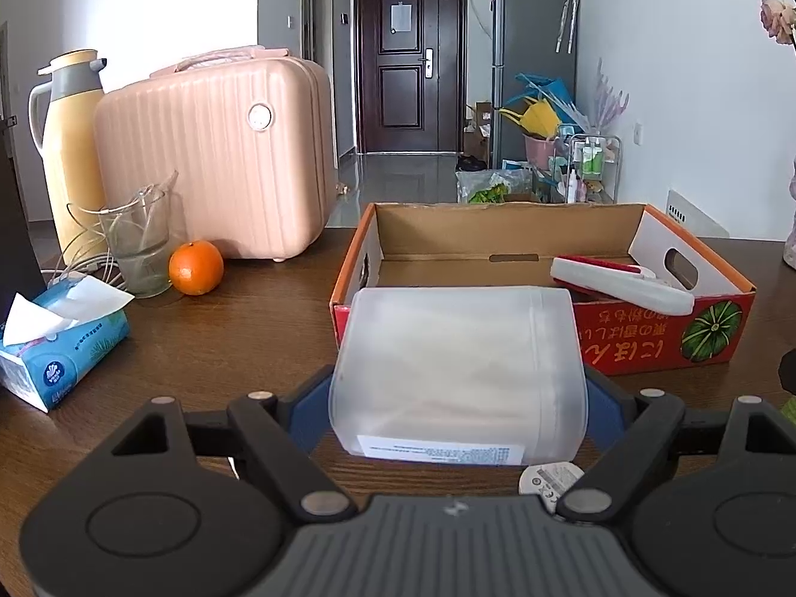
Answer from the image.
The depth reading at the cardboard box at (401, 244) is 50 centimeters.
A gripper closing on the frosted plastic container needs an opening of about 8 centimeters.
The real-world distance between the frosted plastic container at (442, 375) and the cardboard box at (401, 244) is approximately 38 centimeters.
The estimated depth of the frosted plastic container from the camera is 13 centimeters.
